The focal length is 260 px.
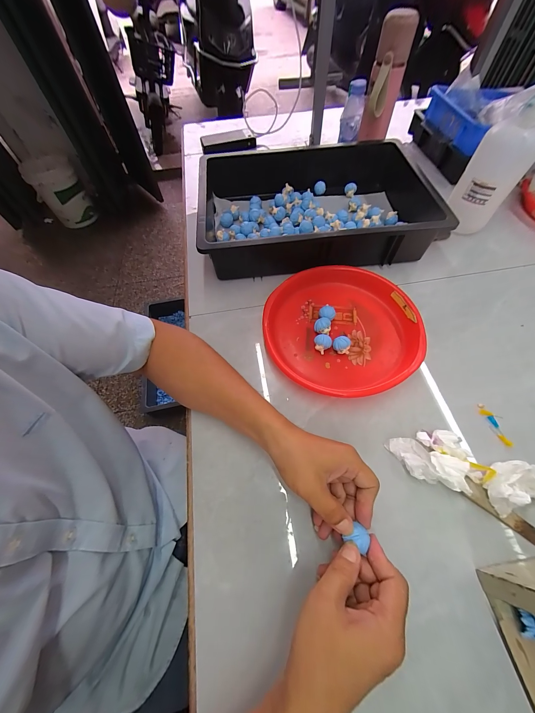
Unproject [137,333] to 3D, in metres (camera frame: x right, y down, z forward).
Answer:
(-0.173, -0.031, 0.342)

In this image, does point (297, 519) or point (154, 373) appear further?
point (154, 373)

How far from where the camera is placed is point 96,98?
1.47 meters

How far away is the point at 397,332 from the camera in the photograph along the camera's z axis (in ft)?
1.44

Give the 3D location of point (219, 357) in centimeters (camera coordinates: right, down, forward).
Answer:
(-6.9, 0.2, 36.8)

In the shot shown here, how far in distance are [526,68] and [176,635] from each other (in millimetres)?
2945

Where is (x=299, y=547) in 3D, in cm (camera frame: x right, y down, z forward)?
(3.8, 22.8, 30.7)

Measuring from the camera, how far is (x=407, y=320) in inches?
16.95

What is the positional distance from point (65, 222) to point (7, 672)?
215.4cm

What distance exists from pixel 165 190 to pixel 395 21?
1.89 m

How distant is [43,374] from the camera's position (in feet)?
0.83

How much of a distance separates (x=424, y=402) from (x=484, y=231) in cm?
47.6

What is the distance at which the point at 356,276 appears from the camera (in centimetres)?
47.9

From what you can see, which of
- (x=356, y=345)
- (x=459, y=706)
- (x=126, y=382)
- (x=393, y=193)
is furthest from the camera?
(x=126, y=382)

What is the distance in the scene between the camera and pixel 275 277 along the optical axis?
0.52 metres

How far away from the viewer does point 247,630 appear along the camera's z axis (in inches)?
10.58

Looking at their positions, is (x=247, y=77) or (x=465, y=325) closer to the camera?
(x=465, y=325)

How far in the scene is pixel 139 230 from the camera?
1.67 meters

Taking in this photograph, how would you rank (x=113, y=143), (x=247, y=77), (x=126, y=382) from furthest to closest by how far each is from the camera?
1. (x=247, y=77)
2. (x=113, y=143)
3. (x=126, y=382)

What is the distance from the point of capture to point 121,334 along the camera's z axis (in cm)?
32.0

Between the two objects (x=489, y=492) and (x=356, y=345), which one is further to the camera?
(x=356, y=345)

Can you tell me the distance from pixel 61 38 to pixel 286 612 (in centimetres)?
243.7

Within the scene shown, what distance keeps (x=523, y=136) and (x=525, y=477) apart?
0.51m
